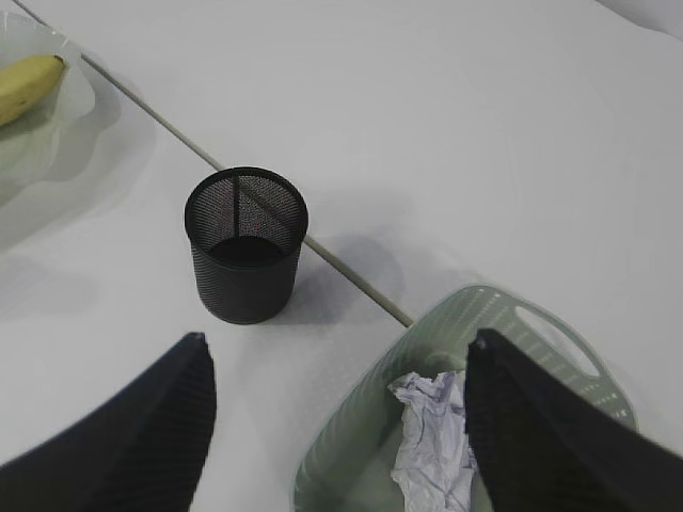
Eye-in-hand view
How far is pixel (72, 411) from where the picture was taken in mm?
About 370 millimeters
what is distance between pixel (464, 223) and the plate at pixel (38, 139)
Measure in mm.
About 402 millimeters
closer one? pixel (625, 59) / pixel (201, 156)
Pixel (201, 156)
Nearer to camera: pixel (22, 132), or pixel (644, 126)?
Pixel (22, 132)
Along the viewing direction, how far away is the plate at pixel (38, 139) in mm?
About 479 millimeters
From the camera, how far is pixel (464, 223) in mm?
About 508 millimeters
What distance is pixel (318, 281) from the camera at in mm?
About 450 millimeters
